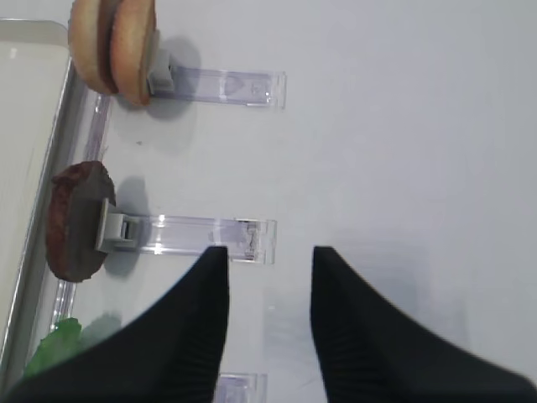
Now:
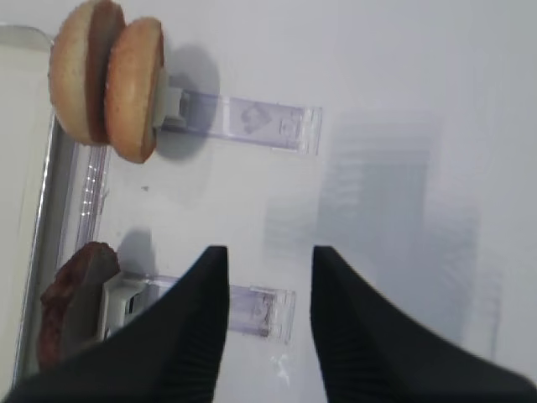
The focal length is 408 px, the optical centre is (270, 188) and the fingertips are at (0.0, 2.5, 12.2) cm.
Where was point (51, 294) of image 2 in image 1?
[61, 175]
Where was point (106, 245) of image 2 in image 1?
[106, 171]
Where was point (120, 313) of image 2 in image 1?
[117, 229]
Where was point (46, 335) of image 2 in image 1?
[55, 205]
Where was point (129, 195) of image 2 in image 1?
[125, 149]
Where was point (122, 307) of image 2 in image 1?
[119, 225]
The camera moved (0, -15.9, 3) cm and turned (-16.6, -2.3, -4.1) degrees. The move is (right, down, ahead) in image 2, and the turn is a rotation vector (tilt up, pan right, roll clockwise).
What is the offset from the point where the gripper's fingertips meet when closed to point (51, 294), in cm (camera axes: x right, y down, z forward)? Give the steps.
Same point in image 1: (61, 175)
Lens distortion: small
Without the rotation = (61, 175) rotated by (16.6, 2.3, 4.1) degrees = (76, 38)
Disparity in y = 38 - 294 = -256 px
Pixels from centre = 38 - 188 = -150 px
Depth = (focal length · move down - pixels from centre · move ahead) / disparity = (408 · (-15.9) - (-150) · 3) / (-256) = (-6487.2 - (-450)) / (-256) = -6037.2 / (-256) = 23.6 cm
Right of the camera ≈ -12.5 cm
Down from the camera ≈ 6.1 cm
From the fingertips = (right, down, depth) - fingertips = (-12.5, 6.1, 23.6) - (0.0, 2.5, 12.2) = (-12.5, 3.6, 11.4) cm
Would closing now pinch that exact spot? no
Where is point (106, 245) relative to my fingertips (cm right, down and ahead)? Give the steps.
Same point in image 1: (106, 171)
Lens distortion: small
Without the rotation = (106, 171) rotated by (16.6, 2.3, 4.1) degrees = (122, 37)
Disparity in y = 37 - 245 = -208 px
Pixels from centre = 37 - 188 = -151 px
Depth = (focal length · move down - pixels from centre · move ahead) / disparity = (408 · (-15.9) - (-151) · 3) / (-208) = (-6487.2 - (-453)) / (-208) = -6034.2 / (-208) = 29.0 cm
Right of the camera ≈ -11.5 cm
Down from the camera ≈ 4.0 cm
From the fingertips = (right, down, depth) - fingertips = (-11.5, 4.0, 29.0) - (0.0, 2.5, 12.2) = (-11.5, 1.5, 16.8) cm
Would closing now pinch that exact spot? no
